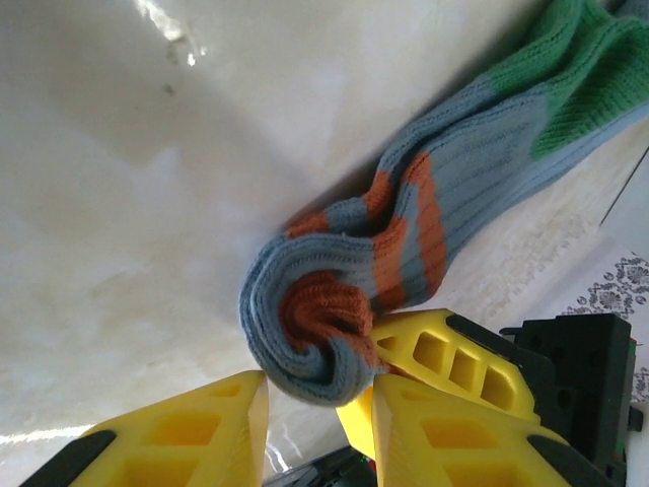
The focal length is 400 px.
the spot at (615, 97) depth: 11.2 centimetres
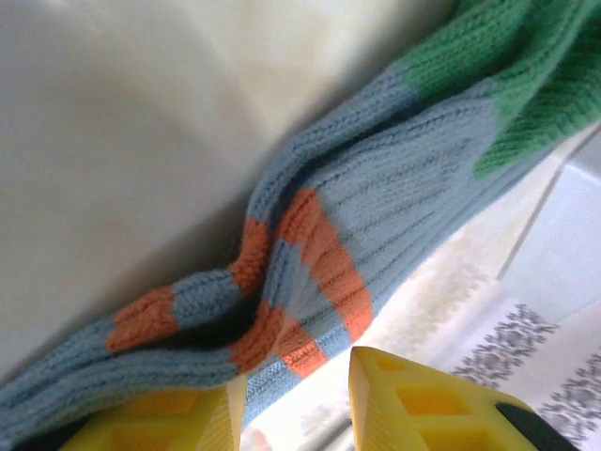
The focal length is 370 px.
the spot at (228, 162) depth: 5.6 centimetres
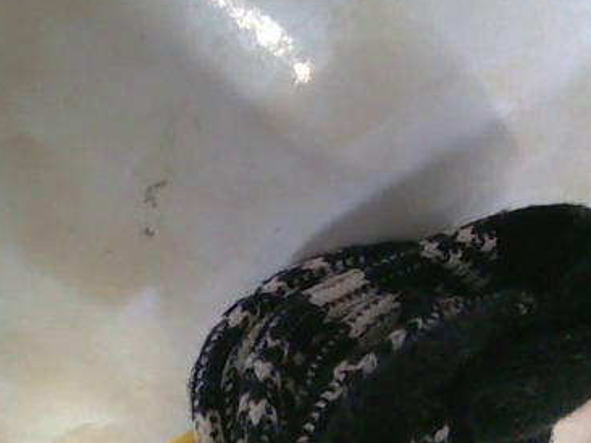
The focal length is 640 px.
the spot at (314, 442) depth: 6.5 centimetres
